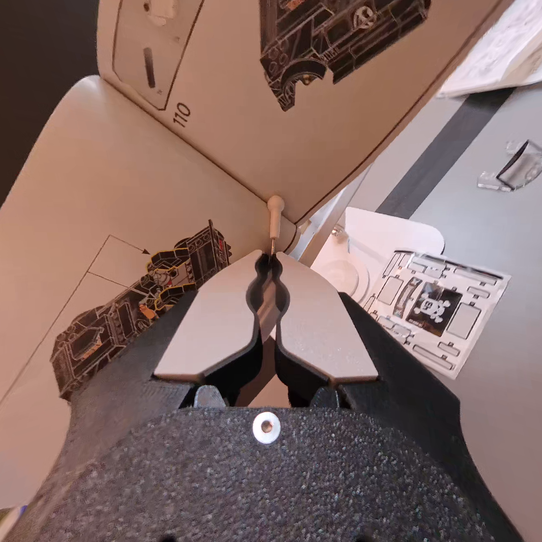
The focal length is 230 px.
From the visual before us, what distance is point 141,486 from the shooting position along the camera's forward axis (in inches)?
1.60

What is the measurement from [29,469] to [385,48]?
0.23m

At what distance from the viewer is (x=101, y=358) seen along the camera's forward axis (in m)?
0.10

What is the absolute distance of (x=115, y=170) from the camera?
9.9 cm

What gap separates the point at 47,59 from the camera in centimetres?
9.6

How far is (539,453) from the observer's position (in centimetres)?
15.8

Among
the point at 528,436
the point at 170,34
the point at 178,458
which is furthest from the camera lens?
the point at 528,436

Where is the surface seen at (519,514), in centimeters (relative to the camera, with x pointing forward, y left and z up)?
(15.2, -16.7, -16.3)

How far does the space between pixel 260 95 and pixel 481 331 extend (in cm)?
25.5

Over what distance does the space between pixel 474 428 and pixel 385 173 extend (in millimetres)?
318

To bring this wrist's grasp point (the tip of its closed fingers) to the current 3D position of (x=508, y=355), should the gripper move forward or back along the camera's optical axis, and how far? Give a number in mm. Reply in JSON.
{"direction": "forward", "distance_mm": 44}

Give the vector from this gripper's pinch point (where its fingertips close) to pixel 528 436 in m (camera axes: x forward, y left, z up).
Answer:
(0.021, -0.187, -0.129)

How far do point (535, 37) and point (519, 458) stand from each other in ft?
1.32

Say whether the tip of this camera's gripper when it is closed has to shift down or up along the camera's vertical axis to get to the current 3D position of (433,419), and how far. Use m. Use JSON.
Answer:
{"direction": "down", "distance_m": 0.045}

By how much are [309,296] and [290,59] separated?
9.6cm

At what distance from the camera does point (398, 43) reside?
90mm

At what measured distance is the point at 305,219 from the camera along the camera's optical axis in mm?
145

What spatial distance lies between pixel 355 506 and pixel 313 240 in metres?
0.13

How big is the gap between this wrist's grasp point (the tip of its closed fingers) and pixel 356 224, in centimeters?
23.2

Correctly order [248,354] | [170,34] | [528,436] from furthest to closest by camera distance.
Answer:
1. [528,436]
2. [170,34]
3. [248,354]

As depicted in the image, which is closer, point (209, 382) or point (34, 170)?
point (209, 382)

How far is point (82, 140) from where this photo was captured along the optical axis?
0.304 ft

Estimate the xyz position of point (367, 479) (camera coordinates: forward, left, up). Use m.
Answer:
(0.042, -0.018, -0.039)

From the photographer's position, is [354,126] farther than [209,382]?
Yes

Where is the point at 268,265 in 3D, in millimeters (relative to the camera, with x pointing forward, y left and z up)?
(130, 1, 3)

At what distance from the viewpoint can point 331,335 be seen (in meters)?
0.08

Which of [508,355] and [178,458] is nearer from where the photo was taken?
[178,458]
